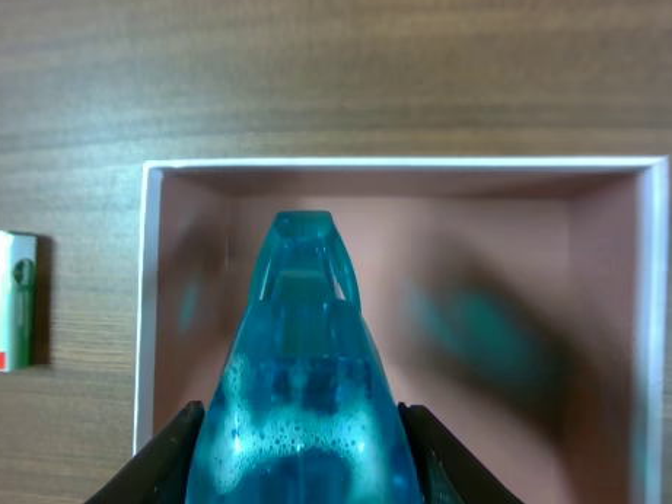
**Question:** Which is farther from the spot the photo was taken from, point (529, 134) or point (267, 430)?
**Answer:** Point (529, 134).

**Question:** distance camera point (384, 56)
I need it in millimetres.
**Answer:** Around 273 mm.

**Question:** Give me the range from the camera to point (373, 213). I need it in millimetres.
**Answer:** Around 269 mm.

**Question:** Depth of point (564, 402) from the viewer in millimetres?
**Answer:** Around 252 mm.

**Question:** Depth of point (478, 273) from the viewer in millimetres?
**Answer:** Around 261 mm.

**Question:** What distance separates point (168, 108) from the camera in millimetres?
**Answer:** Around 292 mm.

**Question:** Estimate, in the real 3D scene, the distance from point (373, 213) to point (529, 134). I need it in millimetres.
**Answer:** Around 94 mm.

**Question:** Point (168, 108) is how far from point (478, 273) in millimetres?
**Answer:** Around 211 mm.

